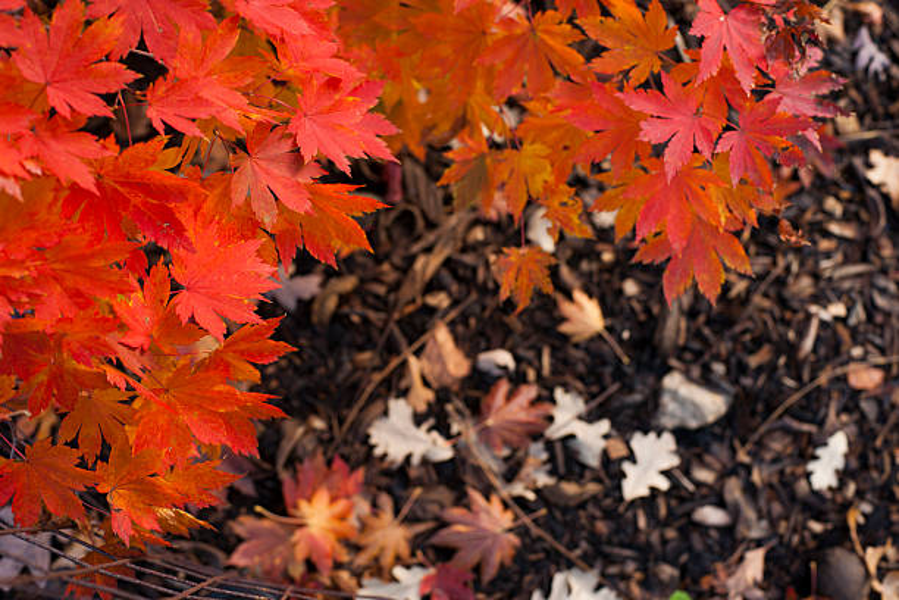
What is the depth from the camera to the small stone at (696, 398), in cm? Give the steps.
Opposite edges: (657, 401), (730, 401)
Real size across the line of sight: about 6.3 cm
Size in pixels = 730 - 657 = 73 px
Focal length: about 2220 px
Distance from the camera = focal length * real size / size in pixels = 2220 * 6.3 / 73 = 191.6 cm
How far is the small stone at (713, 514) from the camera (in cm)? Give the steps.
Opposite edges: (692, 512), (732, 521)
Real size across the line of sight: about 3.6 cm
Size in pixels = sqrt((732 - 692)^2 + (521 - 512)^2) = 41 px
Distance from the camera = focal length * real size / size in pixels = 2220 * 3.6 / 41 = 194.9 cm
